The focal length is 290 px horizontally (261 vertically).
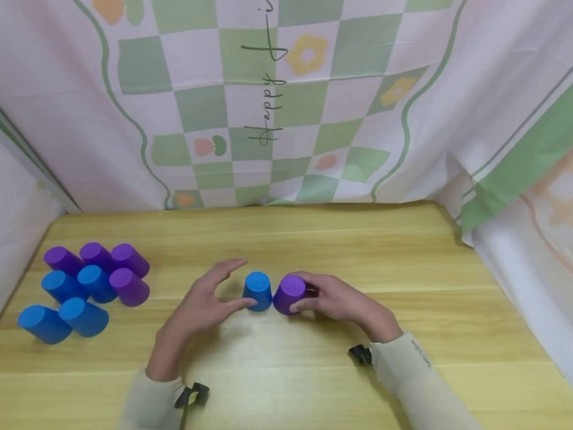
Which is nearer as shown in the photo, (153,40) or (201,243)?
(153,40)

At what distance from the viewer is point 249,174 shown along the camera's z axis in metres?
0.63

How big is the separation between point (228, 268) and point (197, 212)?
32.3cm

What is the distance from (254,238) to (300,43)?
429mm

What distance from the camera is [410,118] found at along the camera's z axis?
570 mm

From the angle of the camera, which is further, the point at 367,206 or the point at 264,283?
the point at 367,206

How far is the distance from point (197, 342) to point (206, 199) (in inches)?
14.19

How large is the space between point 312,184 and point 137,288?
1.509 ft

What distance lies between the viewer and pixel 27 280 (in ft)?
1.77

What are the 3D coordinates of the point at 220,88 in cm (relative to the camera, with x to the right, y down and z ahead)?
(-10.9, -23.4, 46.2)

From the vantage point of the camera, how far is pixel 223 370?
0.48 metres

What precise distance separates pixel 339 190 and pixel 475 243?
1.032 feet

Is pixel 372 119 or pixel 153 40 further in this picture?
pixel 372 119

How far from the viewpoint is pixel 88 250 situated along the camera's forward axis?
0.52m

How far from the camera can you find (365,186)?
2.220 ft

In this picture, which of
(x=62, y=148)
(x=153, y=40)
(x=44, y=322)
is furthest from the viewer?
(x=62, y=148)

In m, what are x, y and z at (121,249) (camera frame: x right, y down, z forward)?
(-0.332, 0.078, 0.530)

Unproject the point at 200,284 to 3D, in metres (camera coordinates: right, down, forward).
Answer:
(-0.134, 0.122, 0.432)

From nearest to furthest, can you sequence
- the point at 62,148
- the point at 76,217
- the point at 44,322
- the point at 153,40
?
1. the point at 153,40
2. the point at 44,322
3. the point at 62,148
4. the point at 76,217

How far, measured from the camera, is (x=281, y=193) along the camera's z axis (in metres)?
0.72

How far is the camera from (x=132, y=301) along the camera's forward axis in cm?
51.9

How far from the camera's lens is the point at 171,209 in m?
0.73

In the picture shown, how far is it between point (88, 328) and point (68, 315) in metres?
0.07
